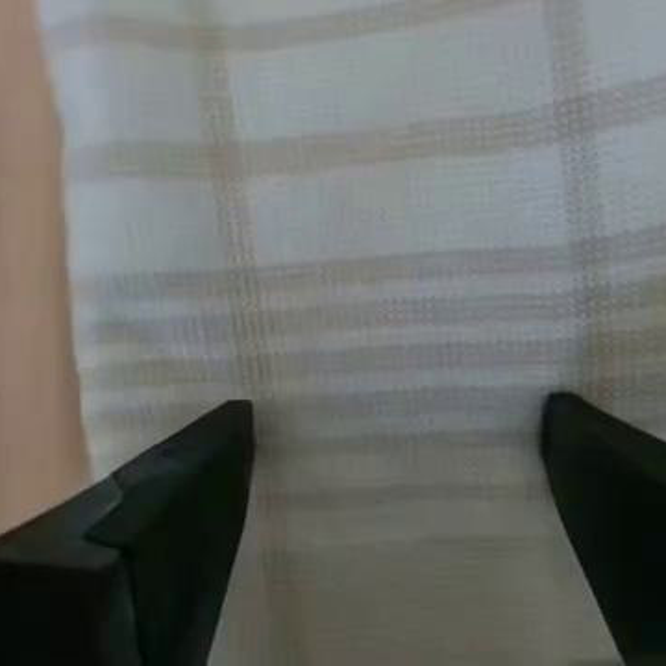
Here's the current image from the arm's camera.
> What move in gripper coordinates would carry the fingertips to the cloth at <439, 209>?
right 0.006 metres / up 0.039 metres / forward 0.012 metres
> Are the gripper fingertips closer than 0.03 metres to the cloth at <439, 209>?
no
